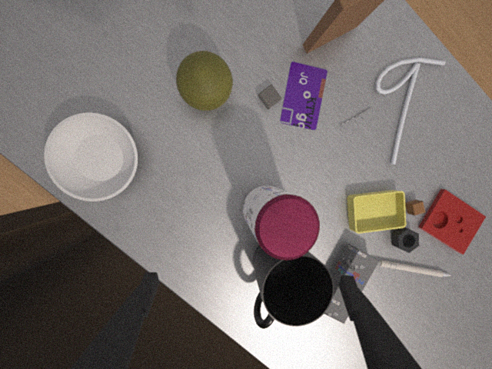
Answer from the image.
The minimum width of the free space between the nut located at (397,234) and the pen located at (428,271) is 2.1 centimeters.
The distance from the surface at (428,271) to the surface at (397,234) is 8.3 centimeters.
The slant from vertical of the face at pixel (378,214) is 90 deg.
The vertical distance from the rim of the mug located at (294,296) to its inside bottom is 9.0 centimeters.
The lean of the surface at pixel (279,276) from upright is 90 deg.
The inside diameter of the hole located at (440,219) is 2.7 centimeters.
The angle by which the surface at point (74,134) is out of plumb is 50 deg.
